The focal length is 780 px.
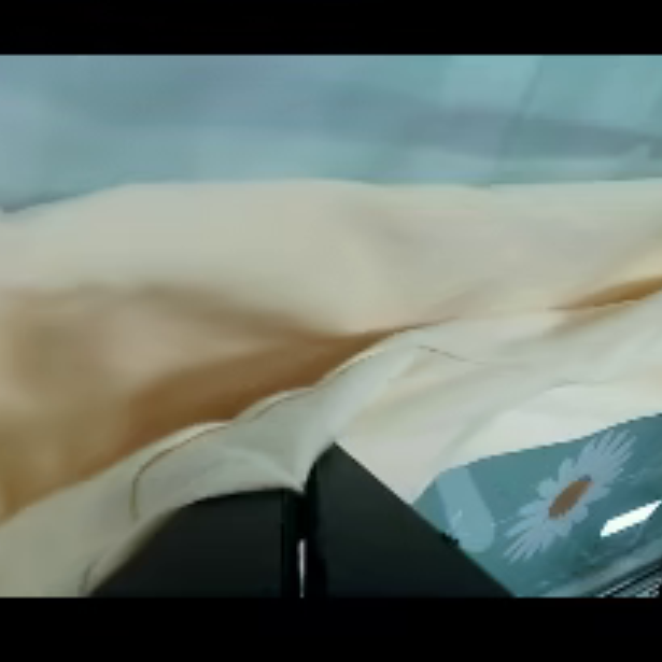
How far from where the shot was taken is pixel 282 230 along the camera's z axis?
0.237m

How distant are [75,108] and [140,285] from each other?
2.19 inches

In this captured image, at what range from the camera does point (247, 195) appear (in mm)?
225

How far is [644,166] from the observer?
1.116ft

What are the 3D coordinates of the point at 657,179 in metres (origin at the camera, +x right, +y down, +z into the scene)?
(0.144, -0.067, 0.347)

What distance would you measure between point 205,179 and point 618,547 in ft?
1.985

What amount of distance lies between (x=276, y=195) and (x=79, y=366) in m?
0.076

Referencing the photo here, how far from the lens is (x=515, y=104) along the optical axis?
10.58 inches

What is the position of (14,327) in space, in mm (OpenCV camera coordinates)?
(-85, -1, 206)

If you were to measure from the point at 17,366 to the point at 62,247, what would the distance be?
37mm

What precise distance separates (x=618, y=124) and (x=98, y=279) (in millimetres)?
214

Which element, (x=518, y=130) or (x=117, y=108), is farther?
(x=518, y=130)

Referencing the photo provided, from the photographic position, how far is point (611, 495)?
0.590 m

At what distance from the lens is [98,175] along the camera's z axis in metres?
0.194

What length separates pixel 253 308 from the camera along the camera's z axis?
0.244 meters

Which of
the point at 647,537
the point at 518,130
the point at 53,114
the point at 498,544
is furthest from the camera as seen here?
the point at 647,537

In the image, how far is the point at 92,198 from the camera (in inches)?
7.89

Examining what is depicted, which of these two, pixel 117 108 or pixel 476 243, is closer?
pixel 117 108

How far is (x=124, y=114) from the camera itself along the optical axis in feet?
0.617

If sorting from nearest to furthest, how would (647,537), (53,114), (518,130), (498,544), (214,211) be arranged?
(53,114) < (214,211) < (518,130) < (498,544) < (647,537)

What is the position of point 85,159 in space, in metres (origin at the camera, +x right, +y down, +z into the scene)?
(-0.060, -0.042, 0.189)

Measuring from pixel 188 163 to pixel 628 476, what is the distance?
19.07 inches

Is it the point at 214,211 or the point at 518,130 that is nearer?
the point at 214,211
